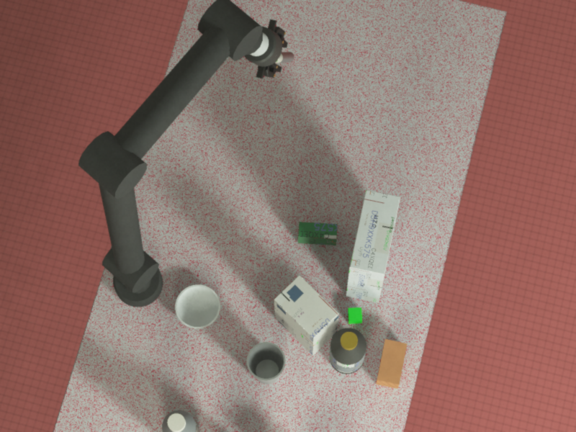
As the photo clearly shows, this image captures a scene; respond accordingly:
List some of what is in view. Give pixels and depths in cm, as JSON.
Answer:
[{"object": "block", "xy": [355, 315], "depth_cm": 271.1}, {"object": "bowl", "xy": [197, 306], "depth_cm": 274.0}]

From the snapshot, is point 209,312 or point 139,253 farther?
point 209,312

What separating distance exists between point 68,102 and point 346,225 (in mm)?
1245

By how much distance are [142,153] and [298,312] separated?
528 millimetres

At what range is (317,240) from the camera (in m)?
2.752

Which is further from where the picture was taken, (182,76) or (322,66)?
(322,66)

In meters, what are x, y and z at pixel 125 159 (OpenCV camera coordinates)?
(-0.237, -0.082, 2.149)

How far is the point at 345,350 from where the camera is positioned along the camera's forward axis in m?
2.586

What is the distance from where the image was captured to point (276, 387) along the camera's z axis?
2700 millimetres

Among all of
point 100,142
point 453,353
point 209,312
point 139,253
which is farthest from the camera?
point 453,353

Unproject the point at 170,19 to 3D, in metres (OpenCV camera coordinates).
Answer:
(-0.308, -0.515, 3.850)

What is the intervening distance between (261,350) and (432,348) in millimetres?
1023

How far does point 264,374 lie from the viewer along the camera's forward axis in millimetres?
2703

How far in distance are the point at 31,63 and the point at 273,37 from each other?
5.163ft

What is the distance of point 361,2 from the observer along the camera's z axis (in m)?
2.919

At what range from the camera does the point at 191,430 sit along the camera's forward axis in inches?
100.43

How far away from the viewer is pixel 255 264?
2.767 m

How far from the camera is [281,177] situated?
9.238 feet
